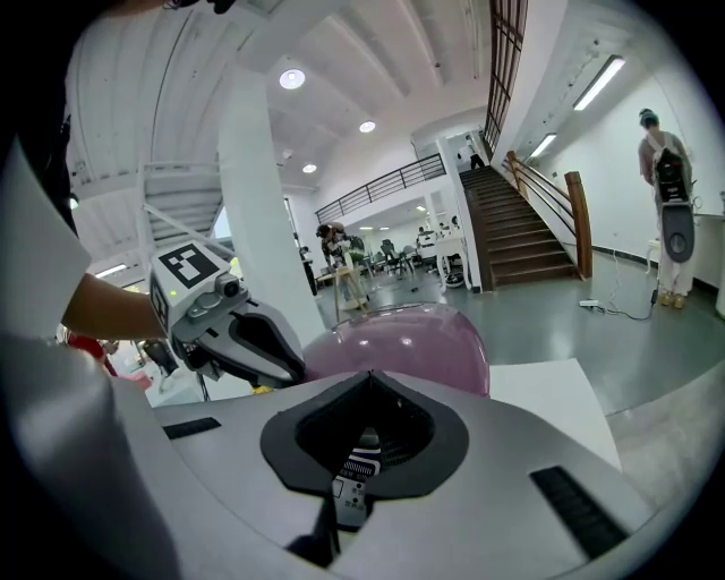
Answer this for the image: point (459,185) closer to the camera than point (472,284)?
yes
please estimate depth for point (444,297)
7.4 ft
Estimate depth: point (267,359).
0.5 ft
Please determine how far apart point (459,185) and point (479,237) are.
2.2 ft
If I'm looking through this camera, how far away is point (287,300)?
2.5 ft
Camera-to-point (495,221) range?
8.5 ft
